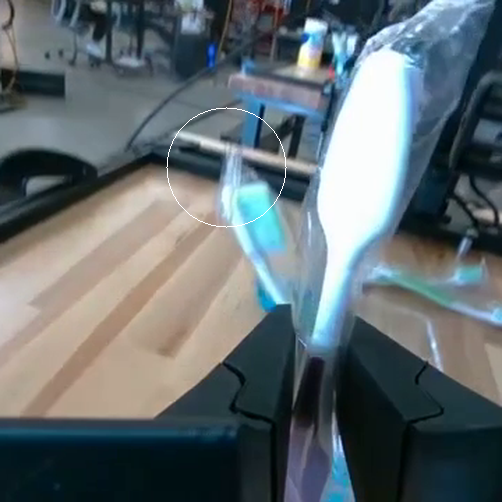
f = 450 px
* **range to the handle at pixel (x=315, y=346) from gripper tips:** 2.2 cm
